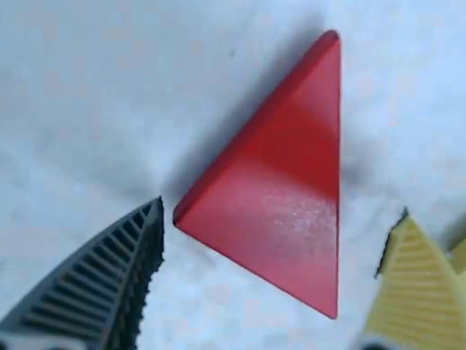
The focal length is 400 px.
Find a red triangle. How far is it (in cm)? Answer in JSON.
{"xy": [262, 205], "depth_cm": 11.6}
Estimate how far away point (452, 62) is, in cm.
10.7
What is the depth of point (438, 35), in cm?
10.4
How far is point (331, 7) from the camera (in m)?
0.102
